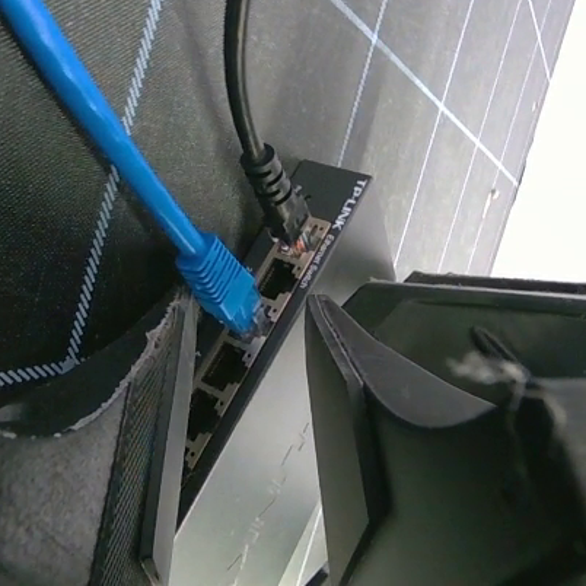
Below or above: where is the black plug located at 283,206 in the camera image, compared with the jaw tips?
Above
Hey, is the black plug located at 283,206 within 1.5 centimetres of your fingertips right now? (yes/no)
No
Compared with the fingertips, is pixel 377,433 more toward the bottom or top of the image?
Bottom
